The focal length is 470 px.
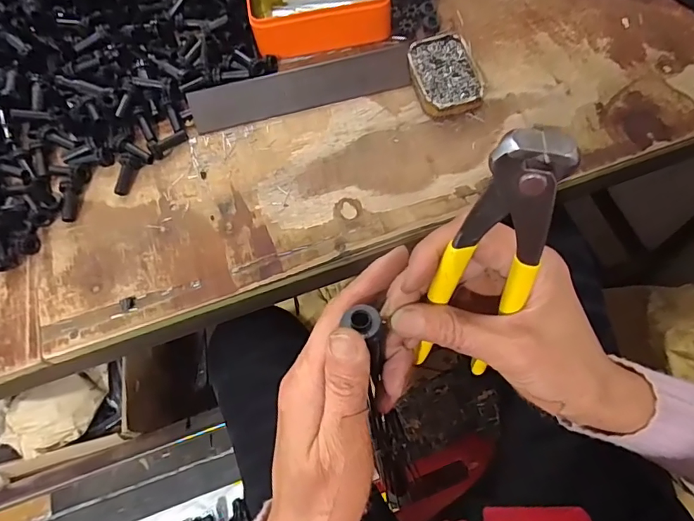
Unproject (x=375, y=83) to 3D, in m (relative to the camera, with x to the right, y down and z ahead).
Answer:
(0.029, -0.180, 0.477)

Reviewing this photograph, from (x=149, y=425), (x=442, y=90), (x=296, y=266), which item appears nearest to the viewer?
(x=296, y=266)

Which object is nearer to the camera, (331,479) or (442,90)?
(331,479)

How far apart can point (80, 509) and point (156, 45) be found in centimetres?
97.6

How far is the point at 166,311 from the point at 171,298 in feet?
0.04

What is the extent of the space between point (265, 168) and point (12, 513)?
104.2 cm

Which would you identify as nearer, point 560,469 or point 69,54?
point 560,469

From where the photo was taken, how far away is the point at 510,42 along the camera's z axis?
482 mm

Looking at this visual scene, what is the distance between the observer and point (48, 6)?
1.680ft

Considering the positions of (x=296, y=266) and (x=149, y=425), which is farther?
(x=149, y=425)

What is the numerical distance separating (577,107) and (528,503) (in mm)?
384

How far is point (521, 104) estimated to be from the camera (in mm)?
452

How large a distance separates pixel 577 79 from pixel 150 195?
42.8cm

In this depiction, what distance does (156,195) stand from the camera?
17.59 inches

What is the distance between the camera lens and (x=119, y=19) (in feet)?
1.70

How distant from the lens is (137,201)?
44.5cm

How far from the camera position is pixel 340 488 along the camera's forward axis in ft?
0.70

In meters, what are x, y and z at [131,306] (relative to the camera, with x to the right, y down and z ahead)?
(-0.181, 0.039, 0.406)

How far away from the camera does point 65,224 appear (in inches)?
17.27

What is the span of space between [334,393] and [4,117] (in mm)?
464

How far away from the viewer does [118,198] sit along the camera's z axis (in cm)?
44.8

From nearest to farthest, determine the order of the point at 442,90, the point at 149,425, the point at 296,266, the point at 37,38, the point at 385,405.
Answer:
the point at 385,405
the point at 296,266
the point at 442,90
the point at 37,38
the point at 149,425

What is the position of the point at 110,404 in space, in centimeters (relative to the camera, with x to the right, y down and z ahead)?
(-44.8, 27.4, 91.4)
